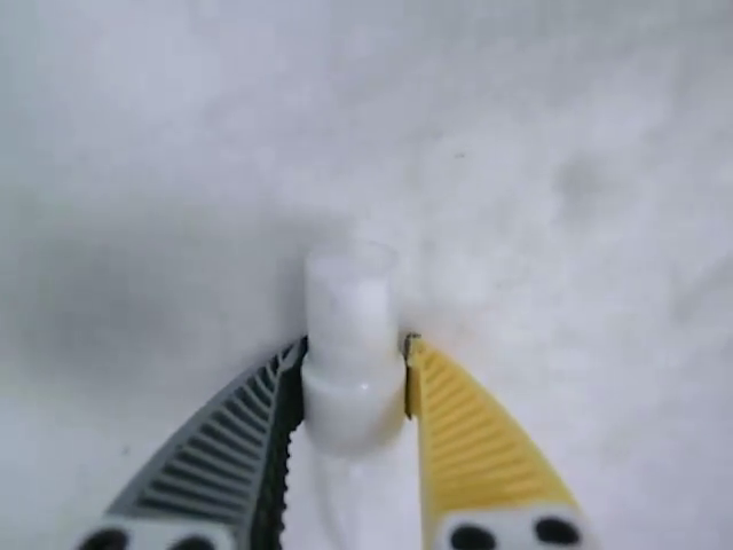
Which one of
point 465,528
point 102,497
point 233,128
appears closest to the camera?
point 465,528

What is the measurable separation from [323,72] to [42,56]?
0.177 ft

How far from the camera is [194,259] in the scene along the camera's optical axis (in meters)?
0.12

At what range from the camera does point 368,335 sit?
0.348 feet

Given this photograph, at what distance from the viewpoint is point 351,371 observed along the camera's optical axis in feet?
0.35

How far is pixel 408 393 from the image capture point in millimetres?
118

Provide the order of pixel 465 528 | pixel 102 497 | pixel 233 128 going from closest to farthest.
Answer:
pixel 465 528 < pixel 233 128 < pixel 102 497

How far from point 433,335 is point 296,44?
0.232 feet

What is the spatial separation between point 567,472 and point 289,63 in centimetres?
12.6

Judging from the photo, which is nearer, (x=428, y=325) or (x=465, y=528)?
(x=465, y=528)

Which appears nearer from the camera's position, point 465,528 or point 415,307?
point 465,528

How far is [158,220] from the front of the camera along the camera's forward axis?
0.11 meters

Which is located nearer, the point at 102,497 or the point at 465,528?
the point at 465,528

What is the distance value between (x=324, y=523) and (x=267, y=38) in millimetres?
128

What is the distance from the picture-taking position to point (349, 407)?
0.11 m

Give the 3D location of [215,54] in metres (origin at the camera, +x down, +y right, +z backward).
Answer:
(-0.043, -0.029, -0.100)

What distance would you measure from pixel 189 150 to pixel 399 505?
0.11 meters

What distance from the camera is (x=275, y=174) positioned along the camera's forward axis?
109 millimetres

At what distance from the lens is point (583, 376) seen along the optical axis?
0.13m

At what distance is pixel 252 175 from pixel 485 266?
55 mm

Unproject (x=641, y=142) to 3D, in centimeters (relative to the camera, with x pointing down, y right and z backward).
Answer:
(-2.8, 5.6, -10.7)

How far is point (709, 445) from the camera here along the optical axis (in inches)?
5.56

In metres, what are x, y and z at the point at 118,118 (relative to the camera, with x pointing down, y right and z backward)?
(-0.032, -0.050, -0.104)
